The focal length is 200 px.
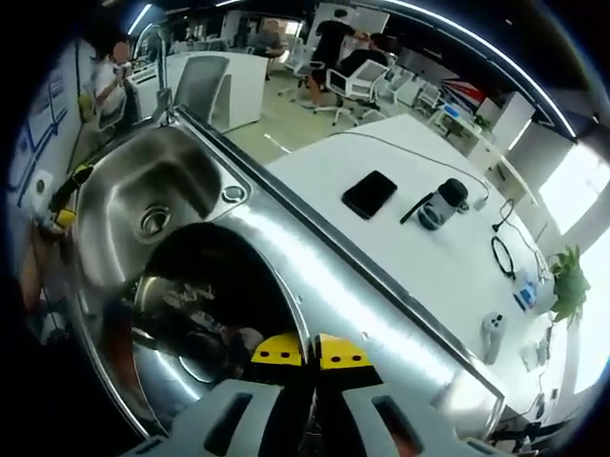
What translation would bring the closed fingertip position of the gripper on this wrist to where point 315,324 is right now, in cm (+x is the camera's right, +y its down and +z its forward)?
(-1.2, 5.1, 9.5)

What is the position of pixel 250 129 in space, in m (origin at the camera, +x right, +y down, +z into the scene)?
(-0.666, -1.067, 1.792)

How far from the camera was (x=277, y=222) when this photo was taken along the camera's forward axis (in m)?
0.292

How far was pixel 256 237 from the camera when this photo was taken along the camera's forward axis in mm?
270

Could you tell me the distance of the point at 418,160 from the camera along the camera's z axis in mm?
629

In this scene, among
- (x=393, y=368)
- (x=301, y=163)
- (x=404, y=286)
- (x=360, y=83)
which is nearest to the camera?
(x=393, y=368)

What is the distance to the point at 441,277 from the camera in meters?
0.367

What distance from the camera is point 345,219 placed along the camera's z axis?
0.382 m

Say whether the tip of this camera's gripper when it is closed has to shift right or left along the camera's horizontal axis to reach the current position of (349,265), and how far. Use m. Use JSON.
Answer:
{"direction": "right", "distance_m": 0.036}

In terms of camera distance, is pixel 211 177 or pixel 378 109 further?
pixel 378 109

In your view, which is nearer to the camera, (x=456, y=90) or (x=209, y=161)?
(x=209, y=161)

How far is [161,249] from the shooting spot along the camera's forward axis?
146 millimetres

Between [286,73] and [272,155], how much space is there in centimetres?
323.2

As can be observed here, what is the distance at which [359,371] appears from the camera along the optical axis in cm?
6.7

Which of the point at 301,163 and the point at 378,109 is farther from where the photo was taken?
the point at 378,109

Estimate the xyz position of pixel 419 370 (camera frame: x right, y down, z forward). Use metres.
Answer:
(0.147, 0.192, 0.207)

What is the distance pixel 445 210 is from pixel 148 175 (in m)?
0.791

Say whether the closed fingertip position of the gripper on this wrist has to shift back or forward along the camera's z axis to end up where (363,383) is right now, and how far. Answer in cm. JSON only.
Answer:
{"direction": "back", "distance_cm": 6.8}

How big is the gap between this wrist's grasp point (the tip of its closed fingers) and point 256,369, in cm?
7.1

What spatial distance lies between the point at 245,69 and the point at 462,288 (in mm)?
2015

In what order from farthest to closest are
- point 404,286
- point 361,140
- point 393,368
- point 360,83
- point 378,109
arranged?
point 378,109 → point 360,83 → point 361,140 → point 404,286 → point 393,368

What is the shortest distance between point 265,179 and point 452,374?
451 mm

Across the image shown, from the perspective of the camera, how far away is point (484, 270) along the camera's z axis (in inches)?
16.60

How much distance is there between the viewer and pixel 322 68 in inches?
80.63

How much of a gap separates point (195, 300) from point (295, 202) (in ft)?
0.674

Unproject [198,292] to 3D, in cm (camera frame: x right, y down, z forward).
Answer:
(-10.5, 5.3, 15.4)

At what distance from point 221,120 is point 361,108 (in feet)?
6.951
